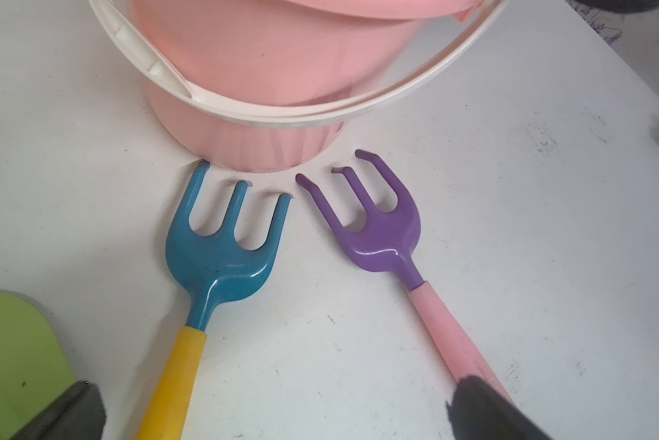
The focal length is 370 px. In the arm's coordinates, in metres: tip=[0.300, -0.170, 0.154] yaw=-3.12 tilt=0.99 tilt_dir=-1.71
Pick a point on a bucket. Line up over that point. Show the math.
Bucket: pixel (266, 38)
Spot straight below the gripper: (220, 401)
Error right in the picture ≈ -0.006 m, after correcting for the viewing angle (in raw pixels, the point is right of the landing spot)
Error up in the picture ≈ 0.122 m
Picture right, in the arm's axes = (cos(yaw), sin(yaw)) = (cos(-3.12), sin(-3.12)) = (-1.000, -0.022)
Picture up, in the arm's axes = (-sin(yaw), cos(yaw)) = (0.022, -1.000)
Move = error right * picture right + error up * picture up = -0.006 * (-1.000, -0.022) + 0.122 * (0.022, -1.000) = (0.009, -0.122) m
Goal = tip + move = (0.300, -0.170) + (0.009, -0.122) = (0.309, -0.292) m
Distance to move = sqrt(0.009^2 + (-0.122)^2) = 0.122 m
Already lined up (within 0.02 m)? 0.122 >= 0.02, so no
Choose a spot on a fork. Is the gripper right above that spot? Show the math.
Fork: pixel (382, 245)
Spot straight below the gripper: (220, 401)
Error right in the picture ≈ 0.108 m
Error up in the picture ≈ 0.095 m
Picture right, in the arm's axes = (cos(yaw), sin(yaw)) = (cos(-3.12), sin(-3.12)) = (-1.000, -0.022)
Picture up, in the arm's axes = (-sin(yaw), cos(yaw)) = (0.022, -1.000)
Move = error right * picture right + error up * picture up = 0.108 * (-1.000, -0.022) + 0.095 * (0.022, -1.000) = (-0.106, -0.097) m
Goal = tip + move = (0.300, -0.170) + (-0.106, -0.097) = (0.194, -0.267) m
Distance to move = sqrt((-0.106)^2 + (-0.097)^2) = 0.144 m
Lined up (within 0.02 m)? 0.144 >= 0.02, so no
